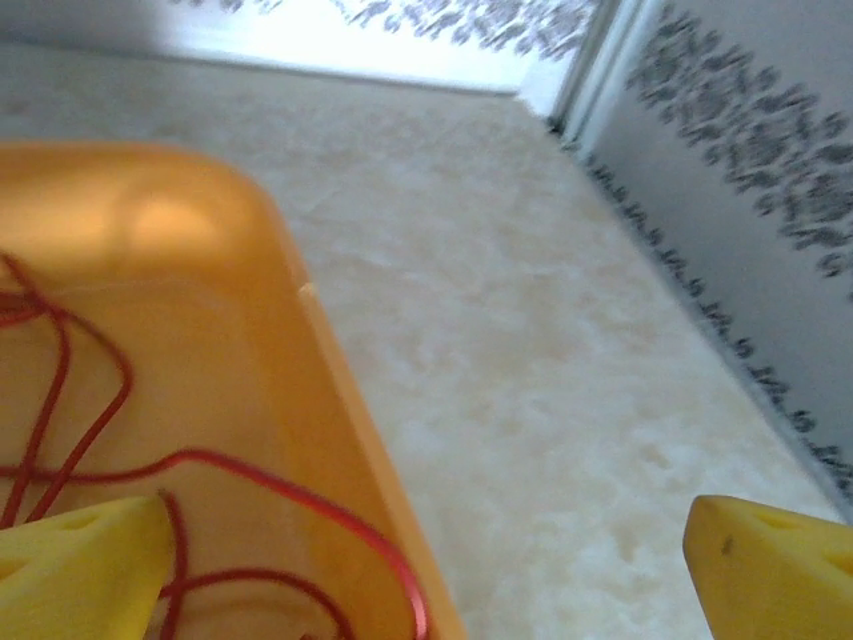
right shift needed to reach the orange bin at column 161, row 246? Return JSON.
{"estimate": false}
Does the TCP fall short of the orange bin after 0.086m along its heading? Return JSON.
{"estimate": true}
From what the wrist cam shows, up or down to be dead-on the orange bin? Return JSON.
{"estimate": "up"}
